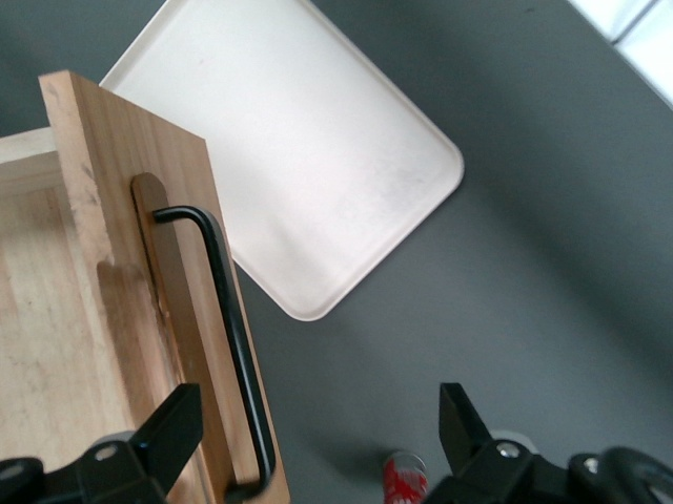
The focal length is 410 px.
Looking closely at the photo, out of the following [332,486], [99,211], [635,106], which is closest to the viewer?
[99,211]

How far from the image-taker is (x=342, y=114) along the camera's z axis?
1.519 ft

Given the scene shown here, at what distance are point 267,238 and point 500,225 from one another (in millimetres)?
269

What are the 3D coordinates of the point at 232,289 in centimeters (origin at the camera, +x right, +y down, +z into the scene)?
(-4.9, 1.7, 18.1)

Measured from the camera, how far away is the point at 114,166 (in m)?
0.162

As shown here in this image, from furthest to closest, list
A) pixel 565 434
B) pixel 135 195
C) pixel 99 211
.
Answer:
pixel 565 434, pixel 135 195, pixel 99 211

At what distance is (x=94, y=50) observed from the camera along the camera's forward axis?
19.05 inches

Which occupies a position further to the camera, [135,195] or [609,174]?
[609,174]

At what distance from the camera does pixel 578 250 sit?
0.449 metres

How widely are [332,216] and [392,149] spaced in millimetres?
103

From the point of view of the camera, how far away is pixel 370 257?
1.561 feet

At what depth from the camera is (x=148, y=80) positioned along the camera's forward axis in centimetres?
48.1

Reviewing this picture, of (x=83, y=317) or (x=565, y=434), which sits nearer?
(x=83, y=317)

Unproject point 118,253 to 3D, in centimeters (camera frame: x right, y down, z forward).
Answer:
(-8.4, 0.0, 15.1)

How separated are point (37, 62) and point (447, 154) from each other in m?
0.508

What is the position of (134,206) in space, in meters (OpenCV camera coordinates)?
(-0.087, -0.019, 0.170)

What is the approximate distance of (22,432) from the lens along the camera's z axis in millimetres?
243

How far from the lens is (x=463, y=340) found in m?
0.473

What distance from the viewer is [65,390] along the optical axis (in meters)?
0.237

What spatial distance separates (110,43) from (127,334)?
48.0cm

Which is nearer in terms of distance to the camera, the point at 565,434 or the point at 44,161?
the point at 44,161

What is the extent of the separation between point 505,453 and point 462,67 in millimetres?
441

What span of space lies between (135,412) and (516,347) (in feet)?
1.408
